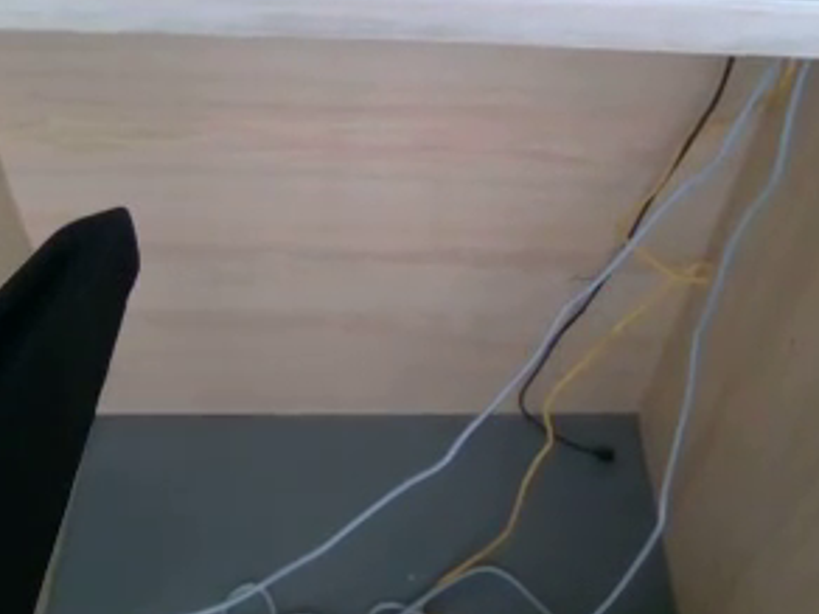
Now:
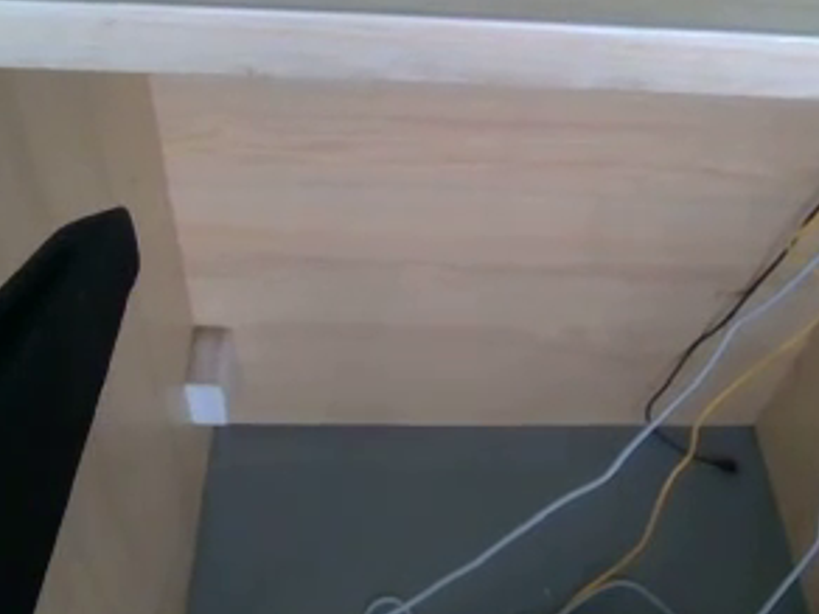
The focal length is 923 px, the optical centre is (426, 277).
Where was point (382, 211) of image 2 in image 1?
[219, 197]
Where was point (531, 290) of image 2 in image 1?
[382, 276]
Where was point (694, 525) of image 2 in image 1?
[563, 512]
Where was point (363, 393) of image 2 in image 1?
[234, 381]
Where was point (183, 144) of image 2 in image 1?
[8, 131]
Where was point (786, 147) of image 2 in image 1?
[612, 129]
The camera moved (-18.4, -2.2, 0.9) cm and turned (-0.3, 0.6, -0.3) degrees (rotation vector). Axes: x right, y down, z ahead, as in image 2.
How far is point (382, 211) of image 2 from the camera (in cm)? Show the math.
In image 1: (219, 197)
Lens distortion: small
With the camera's turn undone = (219, 197) rotated by (0.3, -0.6, 0.3) degrees = (209, 191)
Parallax in x = 209 - 382 = -173 px
Pixels from centre = 209 - 426 = -217 px
Depth = (focal length × move right - pixels from centre × move ahead) / parallax = (923 × (-18.4) - (-217) × 0.9) / (-173) = (-16983.2 - (-195.3)) / (-173) = -16787.9 / (-173) = 97.0 cm
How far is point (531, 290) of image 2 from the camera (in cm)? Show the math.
In image 1: (382, 276)
Lens distortion: small
With the camera's turn undone = (382, 276) rotated by (0.3, -0.6, 0.3) degrees = (372, 271)
Parallax in x = 372 - 531 = -159 px
Pixels from centre = 372 - 426 = -54 px
Depth = (focal length × move right - pixels from centre × move ahead) / parallax = (923 × (-18.4) - (-54) × 0.9) / (-159) = (-16983.2 - (-48.6)) / (-159) = -16934.6 / (-159) = 106.5 cm
